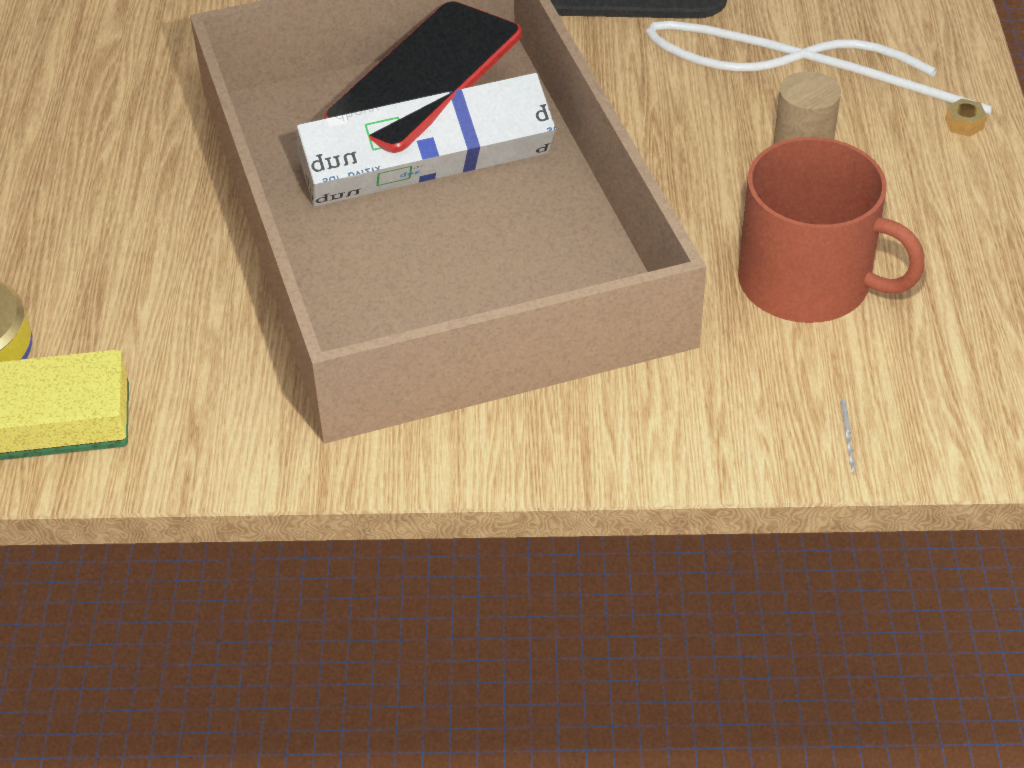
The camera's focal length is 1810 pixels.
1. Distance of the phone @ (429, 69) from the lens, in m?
Looks like 1.33 metres.
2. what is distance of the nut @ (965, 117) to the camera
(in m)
Approximately 1.35 metres.
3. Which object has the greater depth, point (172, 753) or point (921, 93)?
Point (172, 753) is further away.
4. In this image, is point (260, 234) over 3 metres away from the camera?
No
